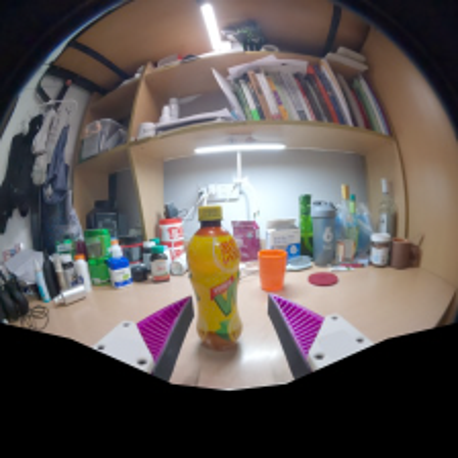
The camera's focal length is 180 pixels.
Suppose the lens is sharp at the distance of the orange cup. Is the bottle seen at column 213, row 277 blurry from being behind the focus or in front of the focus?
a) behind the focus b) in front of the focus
b)
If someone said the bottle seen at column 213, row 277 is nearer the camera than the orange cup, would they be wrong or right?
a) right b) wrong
a)
